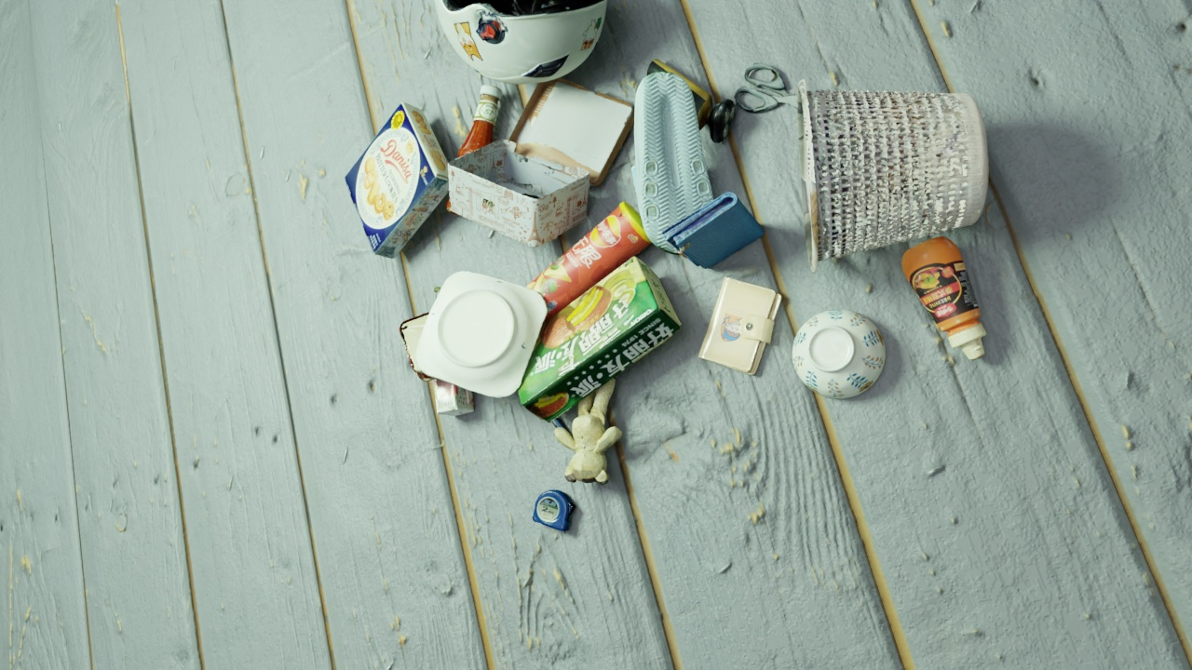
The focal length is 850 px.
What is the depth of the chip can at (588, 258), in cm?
121.8
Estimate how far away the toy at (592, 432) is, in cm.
118.7
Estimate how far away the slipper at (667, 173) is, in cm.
116.1
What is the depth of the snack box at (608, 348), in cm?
118.0
